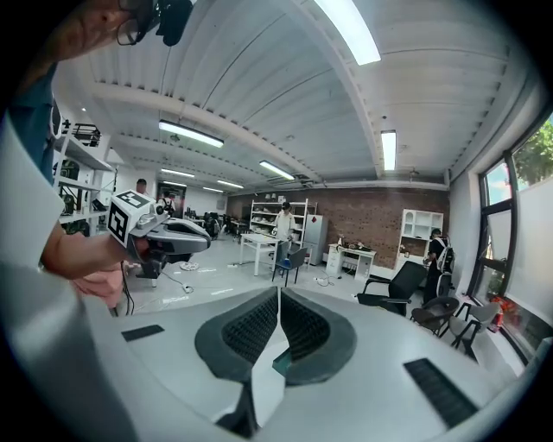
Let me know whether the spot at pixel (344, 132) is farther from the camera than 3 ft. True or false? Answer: true
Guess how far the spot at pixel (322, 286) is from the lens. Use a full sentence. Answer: The spot at pixel (322, 286) is at a depth of 9.0 ft.
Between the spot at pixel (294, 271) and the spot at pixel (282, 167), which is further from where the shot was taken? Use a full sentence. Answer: Between the spot at pixel (282, 167) and the spot at pixel (294, 271), the object deeper in the scene is the spot at pixel (282, 167).
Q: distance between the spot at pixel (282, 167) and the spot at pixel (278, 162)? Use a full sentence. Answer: The Euclidean distance from the spot at pixel (282, 167) to the spot at pixel (278, 162) measures 1.4 ft.
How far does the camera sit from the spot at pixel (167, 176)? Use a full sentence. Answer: Relative to the camera, the spot at pixel (167, 176) sits at a depth of 16.6 ft.
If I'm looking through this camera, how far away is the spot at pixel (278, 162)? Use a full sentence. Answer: The camera's distance to the spot at pixel (278, 162) comes out to 12.9 ft.
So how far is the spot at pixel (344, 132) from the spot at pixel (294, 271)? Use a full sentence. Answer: The distance separating the spot at pixel (344, 132) and the spot at pixel (294, 271) is roughly 11.3 ft.
